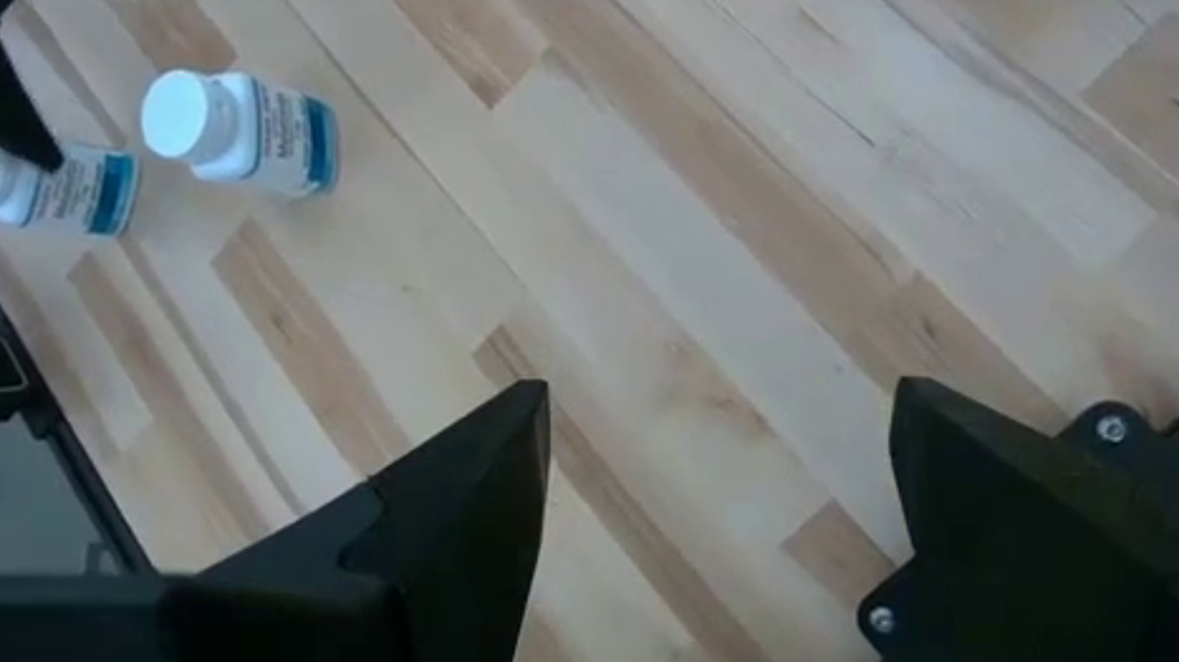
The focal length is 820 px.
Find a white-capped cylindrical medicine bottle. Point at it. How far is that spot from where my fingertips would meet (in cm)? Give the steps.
Where the fingertips would meet: pixel (732, 419), depth ≈ 10.9 cm
White-capped cylindrical medicine bottle: pixel (225, 122), depth ≈ 35.9 cm
Ahead = object depth - fingertip depth = 35.9 - 10.9 = 25.0 cm
Right of the fingertips ≈ -20.0 cm
Down from the fingertips ≈ -8.8 cm
Distance = √(ahead² + right² + down²) = √(25.0² + (-20.0)² + (-8.8)²) = 33.2 cm
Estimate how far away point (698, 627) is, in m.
0.35
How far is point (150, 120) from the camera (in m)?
0.36
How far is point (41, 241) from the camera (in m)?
0.50
